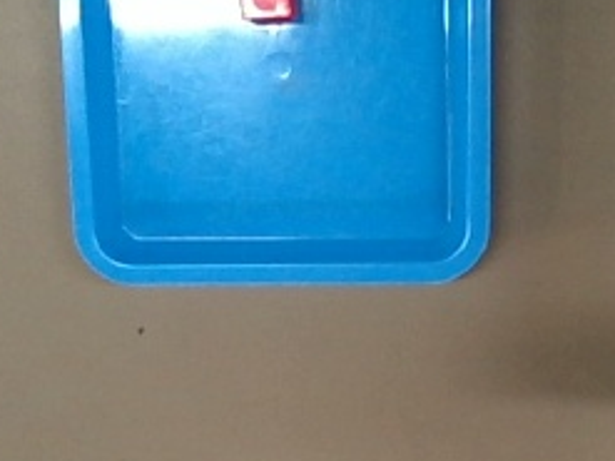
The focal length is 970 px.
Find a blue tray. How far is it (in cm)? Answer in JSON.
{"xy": [307, 150], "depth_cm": 62.7}
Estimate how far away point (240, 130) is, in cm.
62.6
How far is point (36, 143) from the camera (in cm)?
63.3
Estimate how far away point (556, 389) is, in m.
0.65
